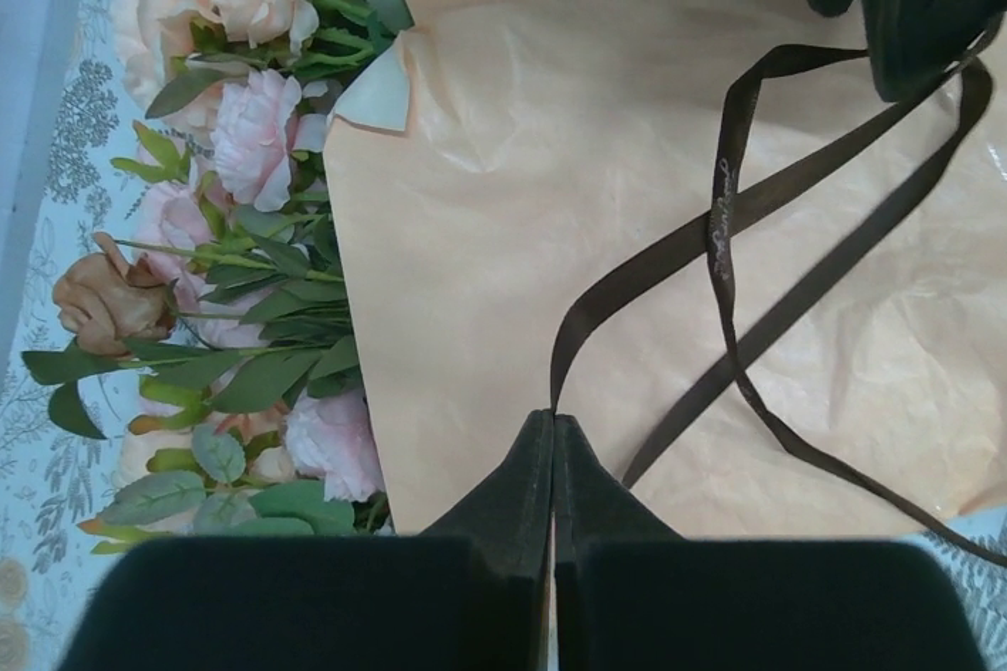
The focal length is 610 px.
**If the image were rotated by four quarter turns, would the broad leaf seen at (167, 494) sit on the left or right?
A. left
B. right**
A. left

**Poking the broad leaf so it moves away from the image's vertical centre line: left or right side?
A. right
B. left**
A. right

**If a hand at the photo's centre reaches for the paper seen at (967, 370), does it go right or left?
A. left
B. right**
B. right

